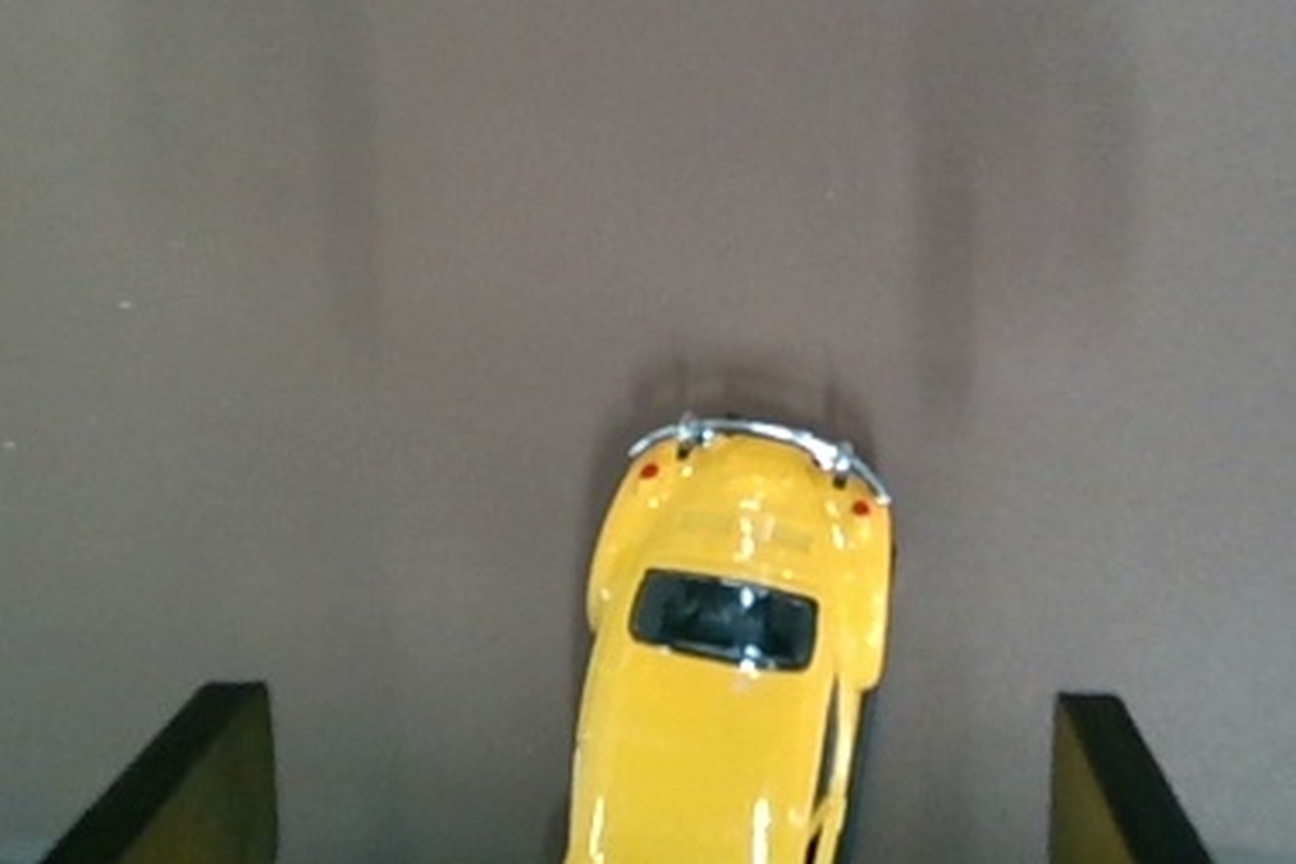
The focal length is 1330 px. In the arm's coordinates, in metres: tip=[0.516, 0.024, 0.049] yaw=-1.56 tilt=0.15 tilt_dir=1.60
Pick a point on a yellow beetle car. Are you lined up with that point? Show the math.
Yellow beetle car: pixel (742, 557)
Where the gripper would land: (697, 669)
Gap right in the image: about 0.005 m
Gap up in the image: about 0.014 m
Image right, in the arm's axes = (cos(yaw), sin(yaw)) = (cos(-1.56), sin(-1.56)) = (0.011, -1.000)
Image up, in the arm's axes = (-sin(yaw), cos(yaw)) = (1.000, 0.011)
Move = gap right * image right + gap up * image up = 0.005 * (0.011, -1.000) + 0.014 * (1.000, 0.011) = (0.014, -0.005) m
Target = tip + move = (0.516, 0.024) + (0.014, -0.005) = (0.530, 0.019) m
Distance to move = sqrt(0.014^2 + (-0.005)^2) = 0.015 m
Lined up (within 0.02 m)? 0.015 < 0.02, so yes
